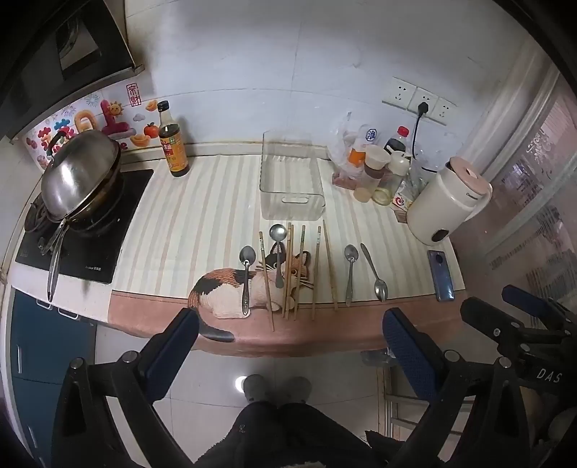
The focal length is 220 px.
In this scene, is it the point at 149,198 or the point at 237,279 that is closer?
the point at 237,279

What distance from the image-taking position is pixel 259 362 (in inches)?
40.91

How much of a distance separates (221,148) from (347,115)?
400 millimetres

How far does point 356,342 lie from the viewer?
1.422 feet

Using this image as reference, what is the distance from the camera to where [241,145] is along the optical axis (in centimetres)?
63.3

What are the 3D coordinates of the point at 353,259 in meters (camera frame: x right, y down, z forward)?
(0.152, 0.035, 0.510)

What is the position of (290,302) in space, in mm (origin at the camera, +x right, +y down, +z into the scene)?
(0, 121, 446)

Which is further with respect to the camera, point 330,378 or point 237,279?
point 330,378

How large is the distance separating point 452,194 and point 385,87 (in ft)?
1.115

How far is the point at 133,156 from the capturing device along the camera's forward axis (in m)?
0.591

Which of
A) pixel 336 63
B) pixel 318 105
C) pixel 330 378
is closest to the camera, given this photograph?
pixel 336 63

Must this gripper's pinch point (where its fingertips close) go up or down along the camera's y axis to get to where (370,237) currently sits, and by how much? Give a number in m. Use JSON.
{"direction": "up", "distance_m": 0.052}

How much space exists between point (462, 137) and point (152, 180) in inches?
41.93

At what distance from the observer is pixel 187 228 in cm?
50.5

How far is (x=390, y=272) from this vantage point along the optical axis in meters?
0.508

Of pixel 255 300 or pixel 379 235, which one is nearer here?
pixel 255 300

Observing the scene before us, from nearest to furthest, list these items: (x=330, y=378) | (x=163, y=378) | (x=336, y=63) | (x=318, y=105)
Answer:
(x=163, y=378) → (x=336, y=63) → (x=318, y=105) → (x=330, y=378)

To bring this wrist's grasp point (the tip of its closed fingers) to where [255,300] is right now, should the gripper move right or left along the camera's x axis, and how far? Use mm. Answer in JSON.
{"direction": "left", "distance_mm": 71}

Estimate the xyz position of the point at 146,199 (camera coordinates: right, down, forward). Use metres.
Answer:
(-0.415, -0.131, 0.535)

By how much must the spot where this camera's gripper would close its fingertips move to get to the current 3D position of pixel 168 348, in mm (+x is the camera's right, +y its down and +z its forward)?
(-52, 10, -54)

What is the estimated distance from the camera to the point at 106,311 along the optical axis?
1.204ft

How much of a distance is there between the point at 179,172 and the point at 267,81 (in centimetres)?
36.3

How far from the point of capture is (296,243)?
1.702ft

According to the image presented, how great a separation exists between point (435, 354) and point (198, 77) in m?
0.666

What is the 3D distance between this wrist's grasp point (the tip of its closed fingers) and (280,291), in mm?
333

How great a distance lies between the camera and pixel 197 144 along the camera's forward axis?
611 mm

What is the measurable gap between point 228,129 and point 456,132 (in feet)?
2.517
